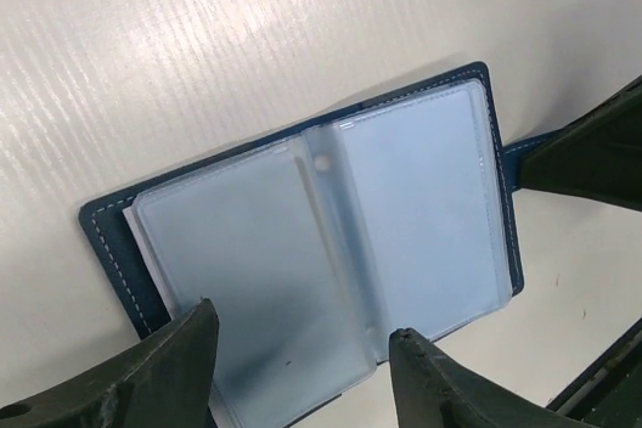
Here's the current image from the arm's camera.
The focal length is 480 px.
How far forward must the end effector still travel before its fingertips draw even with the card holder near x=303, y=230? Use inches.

1.5 in

